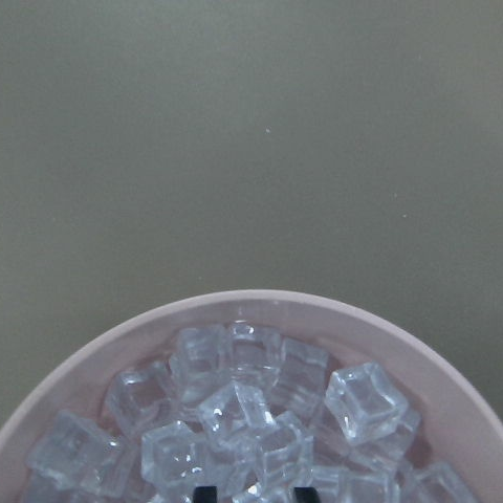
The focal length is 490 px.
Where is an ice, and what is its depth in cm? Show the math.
Location: (366, 403)
Endpoints: (345, 368), (386, 434)
Apparent span = sqrt((386 - 345)^2 + (434 - 368)^2) = 78 px
Physical span ≈ 3.0 cm
Distance = focal length * physical span / apparent span = 490 * 3.0 / 78 = 18.8 cm
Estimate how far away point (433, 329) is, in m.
0.270
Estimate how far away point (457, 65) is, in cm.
30.4
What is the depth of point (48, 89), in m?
0.277
